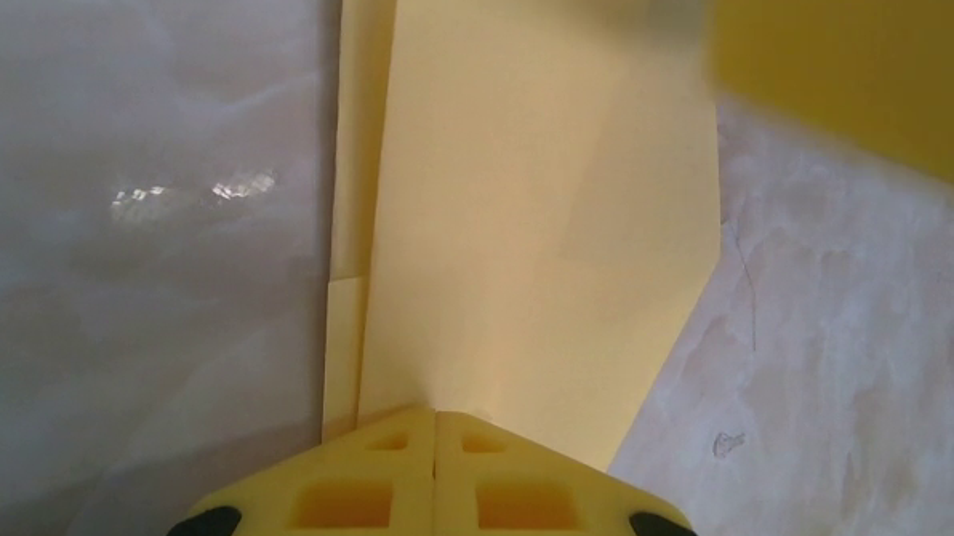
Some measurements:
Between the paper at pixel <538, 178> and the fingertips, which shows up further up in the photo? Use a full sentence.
In the photo, the paper at pixel <538, 178> appears further up.

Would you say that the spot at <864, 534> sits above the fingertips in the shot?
No.

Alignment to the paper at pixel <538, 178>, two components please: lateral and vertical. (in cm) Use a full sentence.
To point right at the paper at pixel <538, 178>, I need to shift 1.7 cm to the right and 3.0 cm up.

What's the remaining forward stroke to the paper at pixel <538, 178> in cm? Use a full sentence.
The axial distance from the jaws to the paper at pixel <538, 178> is 3.0 cm.

